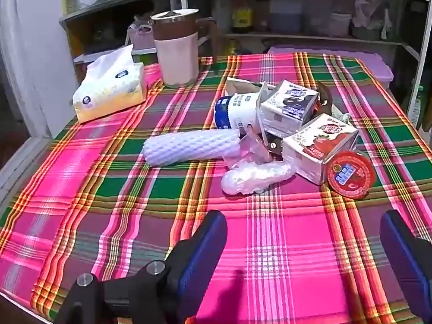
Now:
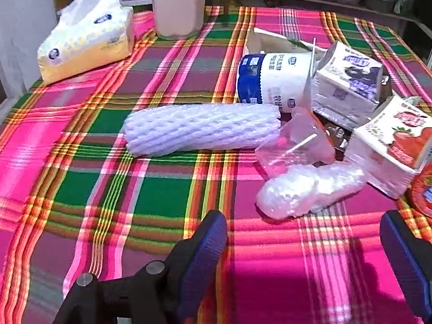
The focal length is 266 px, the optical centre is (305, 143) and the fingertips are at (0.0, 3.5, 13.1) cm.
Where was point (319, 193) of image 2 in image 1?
[256, 178]
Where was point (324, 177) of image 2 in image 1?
[260, 169]
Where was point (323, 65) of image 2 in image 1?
[266, 99]
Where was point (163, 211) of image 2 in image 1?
[167, 195]
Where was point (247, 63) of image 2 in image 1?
[220, 103]
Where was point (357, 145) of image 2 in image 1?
[287, 149]
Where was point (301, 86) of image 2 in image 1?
[253, 115]
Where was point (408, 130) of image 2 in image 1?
[326, 136]
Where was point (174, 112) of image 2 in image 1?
[174, 136]
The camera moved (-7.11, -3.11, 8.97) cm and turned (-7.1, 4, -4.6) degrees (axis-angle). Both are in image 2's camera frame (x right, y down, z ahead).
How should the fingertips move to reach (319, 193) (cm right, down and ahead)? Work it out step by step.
Same point in image 1: (256, 178)
Lens distortion: small
With the camera's turn undone = (256, 178) rotated by (7.1, -4, 4.6) degrees = (236, 140)
Parallax in x = 236 - 319 = -83 px
Pixels from centre = 236 - 305 = -69 px
Depth = (focal length * move right - pixels from centre * move ahead) / parallax = (266 * (-7.11) - (-69) * 8.97) / (-83) = (-1891.26 - (-618.93)) / (-83) = -1272.33 / (-83) = 15.3 cm
Right of the camera = (x - centre x) * depth / focal length = (319 - 305) * 15.3 / 266 = 0.8 cm
Down from the camera = (y - centre y) * depth / focal length = (193 - 143) * 15.3 / 266 = 2.9 cm
Offset = (right, down, depth) - fingertips = (0.8, 2.9, 15.3) - (0.0, 3.5, 13.1) = (0.8, -0.6, 2.2) cm
Is that point where the fingertips would close? no
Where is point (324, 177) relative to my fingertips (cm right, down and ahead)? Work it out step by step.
Same point in image 1: (260, 169)
Lens distortion: small
With the camera's turn undone = (260, 169) rotated by (7.1, -4, 4.6) degrees = (240, 132)
Parallax in x = 240 - 324 = -84 px
Pixels from centre = 240 - 305 = -65 px
Depth = (focal length * move right - pixels from centre * move ahead) / parallax = (266 * (-7.11) - (-65) * 8.97) / (-84) = (-1891.26 - (-583.05)) / (-84) = -1308.21 / (-84) = 15.6 cm
Right of the camera = (x - centre x) * depth / focal length = (324 - 305) * 15.6 / 266 = 1.1 cm
Down from the camera = (y - centre y) * depth / focal length = (177 - 143) * 15.6 / 266 = 2.0 cm
Offset = (right, down, depth) - fingertips = (1.1, 2.0, 15.6) - (0.0, 3.5, 13.1) = (1.1, -1.5, 2.5) cm
Is that point where the fingertips would close? no
